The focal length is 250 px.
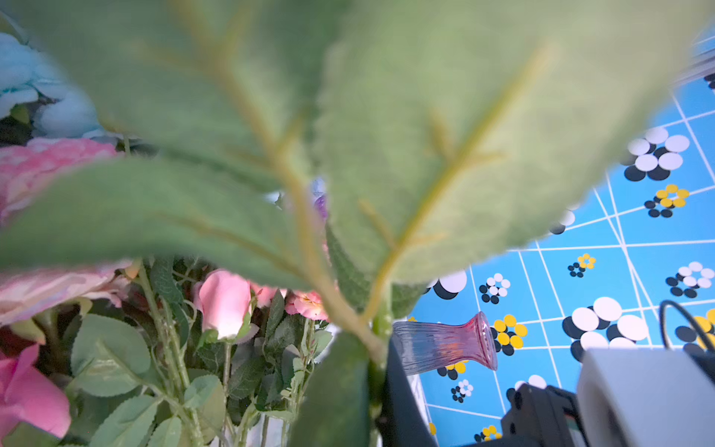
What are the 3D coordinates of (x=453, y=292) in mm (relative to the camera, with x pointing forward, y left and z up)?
(728, -245, -226)

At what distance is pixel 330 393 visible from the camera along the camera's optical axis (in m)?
0.060

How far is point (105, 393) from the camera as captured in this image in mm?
158

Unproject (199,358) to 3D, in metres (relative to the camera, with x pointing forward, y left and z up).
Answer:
(0.217, 0.149, -0.121)

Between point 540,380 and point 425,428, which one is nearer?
point 425,428

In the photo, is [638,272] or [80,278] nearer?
[80,278]

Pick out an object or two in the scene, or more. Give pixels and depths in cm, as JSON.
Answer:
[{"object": "pink vase", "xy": [445, 345], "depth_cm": 50.9}]

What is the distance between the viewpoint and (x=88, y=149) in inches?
6.98

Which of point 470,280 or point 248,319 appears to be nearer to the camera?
point 248,319

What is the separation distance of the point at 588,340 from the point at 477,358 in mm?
300

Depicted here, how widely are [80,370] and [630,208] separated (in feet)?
2.810

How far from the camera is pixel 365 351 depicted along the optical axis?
0.242 ft

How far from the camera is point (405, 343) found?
55.3cm

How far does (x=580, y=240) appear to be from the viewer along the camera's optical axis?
594 mm

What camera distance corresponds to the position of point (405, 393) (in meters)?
0.067

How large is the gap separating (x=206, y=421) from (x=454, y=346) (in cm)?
43.2

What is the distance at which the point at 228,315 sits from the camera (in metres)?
0.218

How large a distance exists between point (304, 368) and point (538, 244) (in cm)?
62.1
